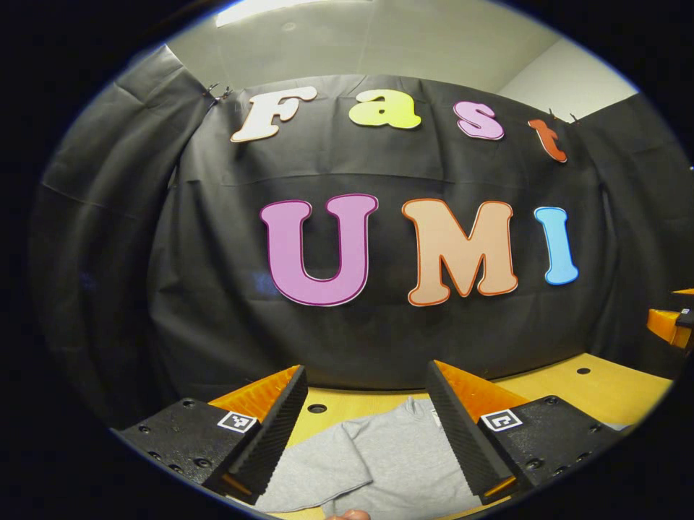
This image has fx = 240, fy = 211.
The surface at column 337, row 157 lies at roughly 63.6 cm from the camera.
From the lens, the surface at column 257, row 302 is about 62.4 cm away.
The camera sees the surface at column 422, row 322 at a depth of 54.0 cm.
